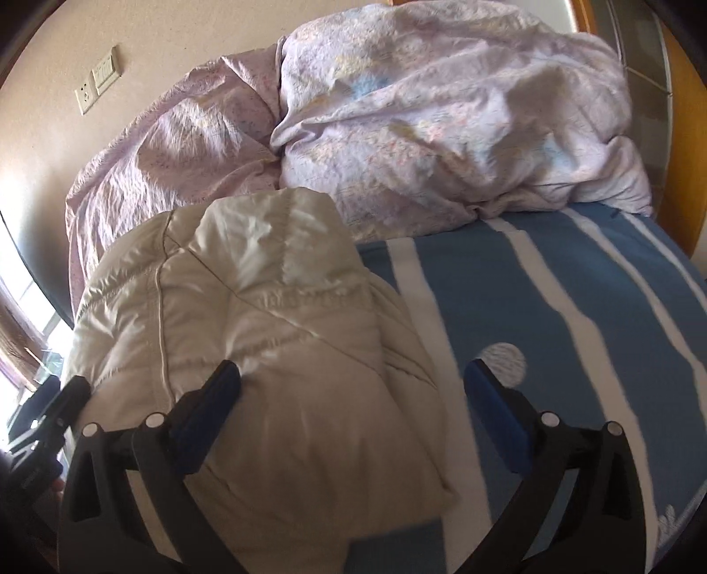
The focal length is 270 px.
[request] What's the range from the camera to the surface at (389, 60), in m? A rough figure will do. Just the number.
[reply] 0.22
[request] Can you measure the surface at (518, 226) to the surface at (171, 203), in m? A rough figure will do. Just the number.
[reply] 0.43
[request] Tell me the distance between the camera and the surface at (520, 146). Give it in m. A rough figure will do. Just the number.
[reply] 0.24
[request] I'm checking: the surface at (326, 160) further than 0.6 m from the camera?
[reply] no
[request] What is the distance between the camera and the surface at (518, 226), in m? A rough figure will do. Just the number.
[reply] 0.28
